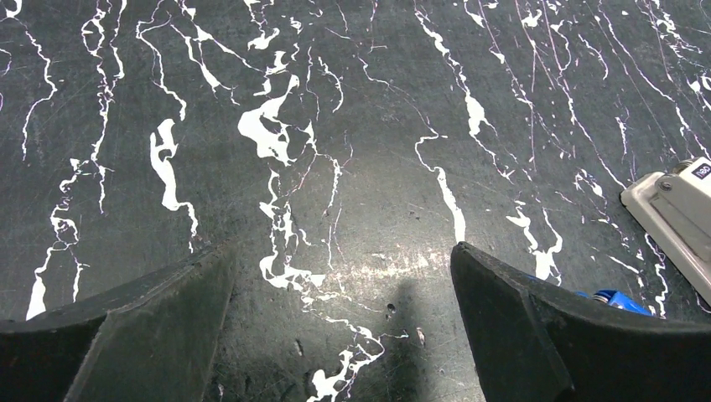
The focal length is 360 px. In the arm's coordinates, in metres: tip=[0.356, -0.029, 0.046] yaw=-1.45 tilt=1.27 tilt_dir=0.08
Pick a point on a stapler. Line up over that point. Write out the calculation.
Stapler: at (665, 200)
Going straight down, the gripper lands at: (335, 264)
Offset right in the picture: about 0.179 m
Offset up in the picture: about 0.037 m
Picture right, in the arm's axes = (cos(yaw), sin(yaw)) = (cos(-1.45), sin(-1.45)) = (0.121, -0.993)
Picture up, in the arm's axes = (-sin(yaw), cos(yaw)) = (0.993, 0.121)
Move = offset right * picture right + offset up * picture up = 0.179 * (0.121, -0.993) + 0.037 * (0.993, 0.121) = (0.058, -0.173) m
New position = tip + move = (0.356, -0.029) + (0.058, -0.173) = (0.414, -0.202) m
Distance to move = sqrt(0.058^2 + (-0.173)^2) = 0.182 m
Already lined up (within 0.02 m)? 0.182 >= 0.02, so no
